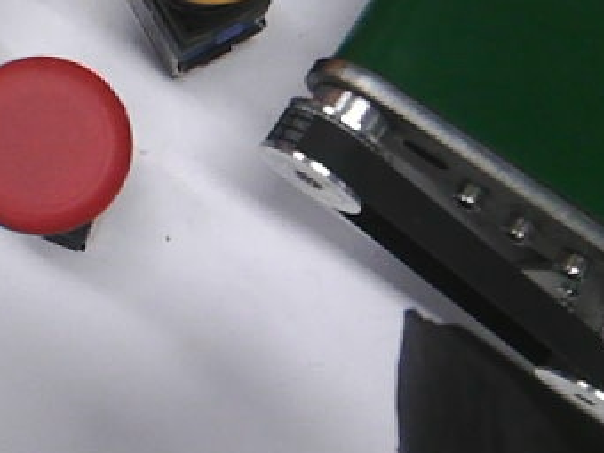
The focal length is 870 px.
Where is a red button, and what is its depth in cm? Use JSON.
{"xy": [43, 130], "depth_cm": 18.3}
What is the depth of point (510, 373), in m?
0.10
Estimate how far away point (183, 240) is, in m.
0.26
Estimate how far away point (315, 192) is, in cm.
21.0
